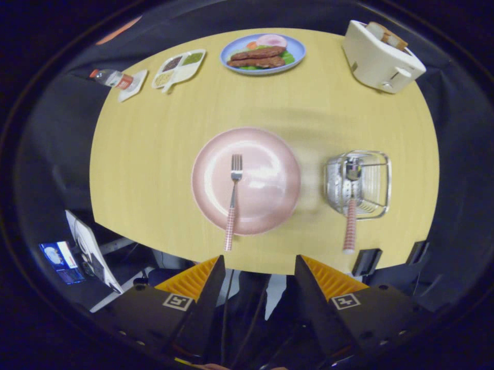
how wide would u say the pink plate at pixel (270, 180) is
(Unit: millimetres)
=> approximately 194 millimeters
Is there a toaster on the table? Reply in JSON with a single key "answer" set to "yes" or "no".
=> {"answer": "yes"}
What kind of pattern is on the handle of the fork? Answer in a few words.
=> A small red and white pattern
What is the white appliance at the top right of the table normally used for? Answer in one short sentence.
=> It is used for toasting slices of bread.
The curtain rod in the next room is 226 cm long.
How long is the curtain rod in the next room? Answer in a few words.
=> 226 cm
